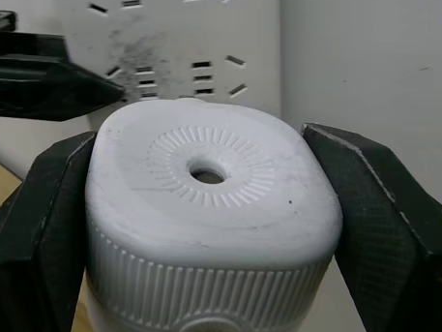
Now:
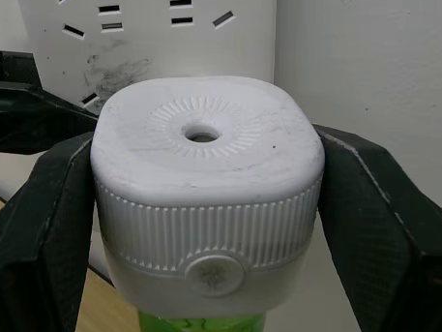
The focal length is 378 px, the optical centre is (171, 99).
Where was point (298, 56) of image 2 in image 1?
[292, 41]
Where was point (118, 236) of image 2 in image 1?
on the gripper
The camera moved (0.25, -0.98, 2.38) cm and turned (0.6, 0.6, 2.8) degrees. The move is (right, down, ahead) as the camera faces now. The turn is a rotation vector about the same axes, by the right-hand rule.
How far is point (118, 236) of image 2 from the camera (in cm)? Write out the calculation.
Same point in image 1: it moves with the camera, so can't triangulate
Estimated depth ≈ 8.1 cm
